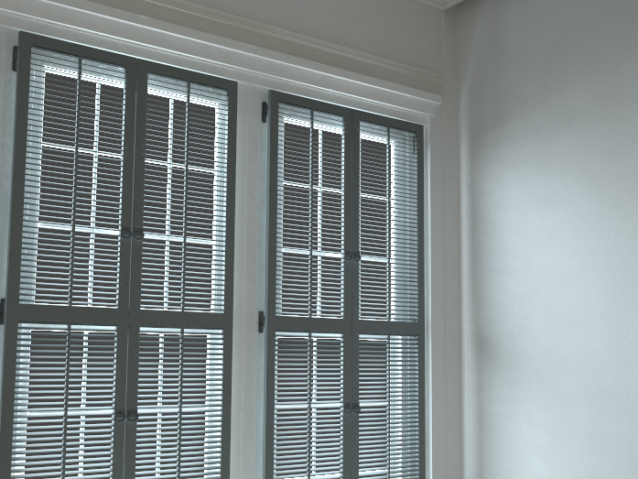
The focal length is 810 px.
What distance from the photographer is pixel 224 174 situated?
3343mm

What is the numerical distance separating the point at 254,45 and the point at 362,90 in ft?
1.91

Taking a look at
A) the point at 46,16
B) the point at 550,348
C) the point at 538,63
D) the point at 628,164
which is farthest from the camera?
the point at 538,63

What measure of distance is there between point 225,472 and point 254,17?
1892mm

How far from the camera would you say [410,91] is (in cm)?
394

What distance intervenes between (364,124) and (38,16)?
152 cm

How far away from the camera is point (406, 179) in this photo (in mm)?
3964

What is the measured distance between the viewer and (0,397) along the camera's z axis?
2751 mm

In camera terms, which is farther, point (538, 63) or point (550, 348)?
point (538, 63)

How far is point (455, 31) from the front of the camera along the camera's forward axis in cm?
420

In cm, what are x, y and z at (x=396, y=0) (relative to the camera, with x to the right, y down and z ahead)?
(38, -116, 401)

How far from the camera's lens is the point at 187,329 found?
3250mm

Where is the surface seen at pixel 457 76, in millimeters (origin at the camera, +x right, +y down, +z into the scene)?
(706, -829, 4161)

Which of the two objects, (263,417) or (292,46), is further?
(292,46)

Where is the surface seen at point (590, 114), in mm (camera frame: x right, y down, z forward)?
(1154, -528, 3433)

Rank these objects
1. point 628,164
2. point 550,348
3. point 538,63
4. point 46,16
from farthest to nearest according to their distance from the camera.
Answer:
point 538,63 → point 550,348 → point 628,164 → point 46,16

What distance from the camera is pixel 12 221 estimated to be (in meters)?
2.84

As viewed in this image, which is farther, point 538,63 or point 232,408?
point 538,63

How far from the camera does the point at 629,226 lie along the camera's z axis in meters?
3.22

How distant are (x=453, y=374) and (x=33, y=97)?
7.38 ft

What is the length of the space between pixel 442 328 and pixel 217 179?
134cm

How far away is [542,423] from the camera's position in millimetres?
3475

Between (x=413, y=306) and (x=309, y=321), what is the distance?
0.60 m
